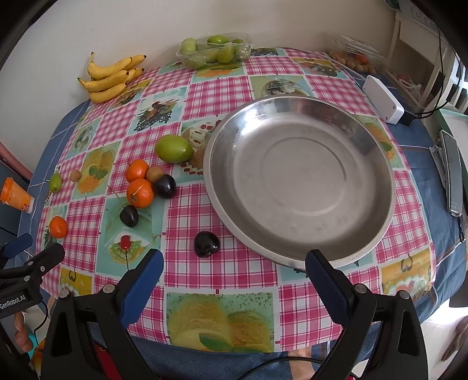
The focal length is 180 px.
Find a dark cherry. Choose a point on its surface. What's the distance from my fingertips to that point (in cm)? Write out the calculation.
Where the fingertips would meet: at (234, 250), depth ≈ 12.9 cm
Dark cherry: at (207, 243), depth ≈ 17.4 cm
Ahead = object depth − fingertip depth = 17.4 − 12.9 = 4.5 cm
Right of the fingertips ≈ -2.7 cm
Down from the fingertips ≈ 0.6 cm
Distance = √(ahead² + right² + down²) = √(4.5² + (-2.7)² + 0.6²) = 5.3 cm
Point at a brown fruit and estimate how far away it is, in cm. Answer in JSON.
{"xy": [155, 173], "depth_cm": 21.6}
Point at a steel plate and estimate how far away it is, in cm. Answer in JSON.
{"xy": [298, 177], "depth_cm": 21.1}
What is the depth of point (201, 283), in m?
0.176
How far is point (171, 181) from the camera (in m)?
0.211
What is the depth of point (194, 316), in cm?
16.0
